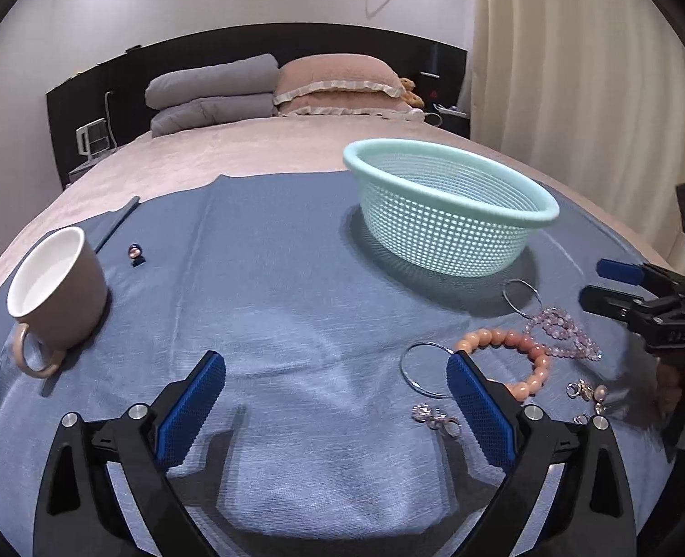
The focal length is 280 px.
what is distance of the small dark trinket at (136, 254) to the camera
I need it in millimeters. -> 210 mm
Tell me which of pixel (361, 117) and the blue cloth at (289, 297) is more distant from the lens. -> Pixel (361, 117)
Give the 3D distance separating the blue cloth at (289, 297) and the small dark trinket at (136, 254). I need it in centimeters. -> 16.2 cm
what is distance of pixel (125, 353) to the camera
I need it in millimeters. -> 142 mm
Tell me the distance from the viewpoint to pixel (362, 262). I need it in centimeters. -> 22.8 cm
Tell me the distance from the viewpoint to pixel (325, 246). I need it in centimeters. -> 24.3 cm
